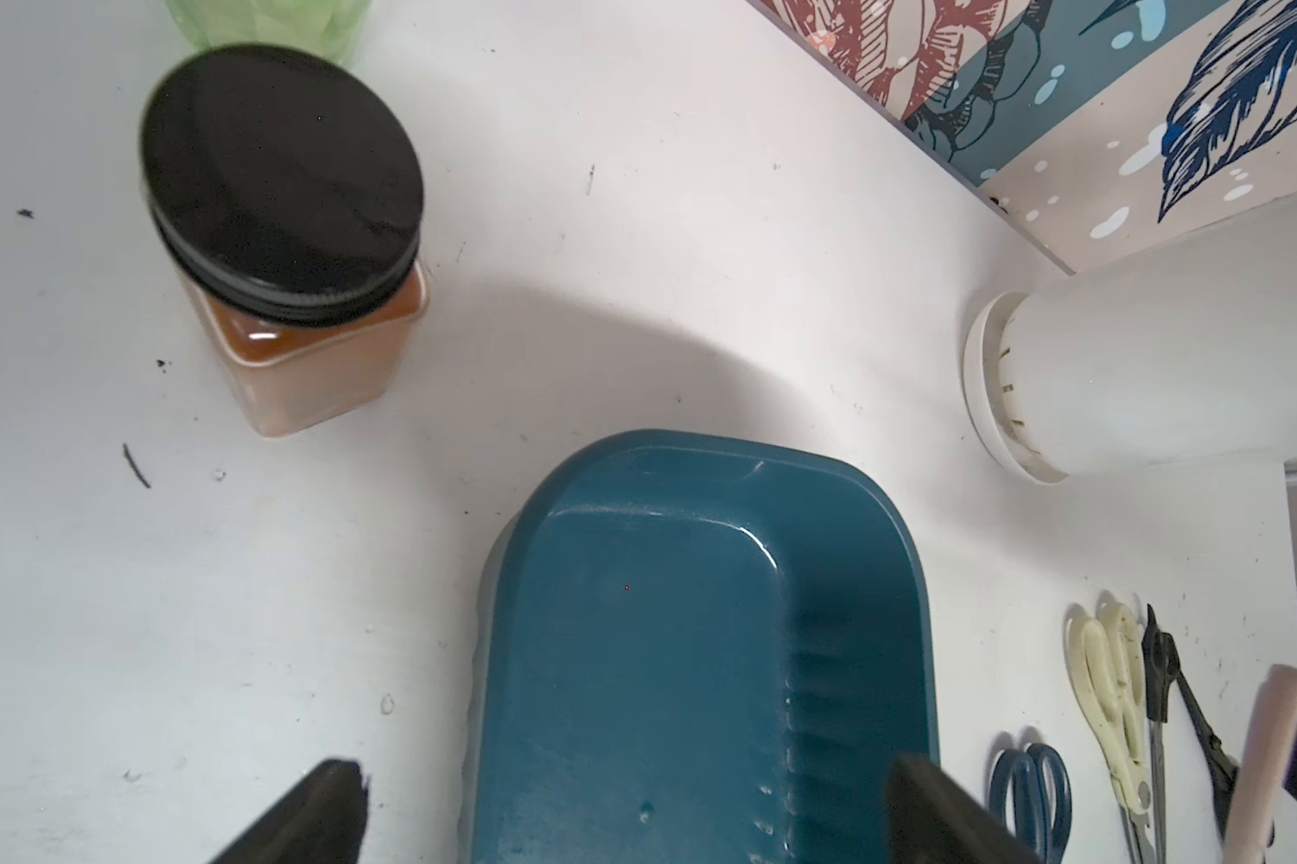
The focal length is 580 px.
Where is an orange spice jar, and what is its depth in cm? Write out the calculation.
Pixel: (282, 176)
Edge pixels: (180, 276), (418, 164)
Apparent span = sqrt((418 - 180)^2 + (276 - 164)^2) = 263 px
True span ≈ 4.4 cm
Depth = focal length * true span / apparent span = 580 * 4.4 / 263 = 9.7 cm
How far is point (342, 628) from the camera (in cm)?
18.4
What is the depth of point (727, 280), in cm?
28.3
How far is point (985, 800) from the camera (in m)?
0.318
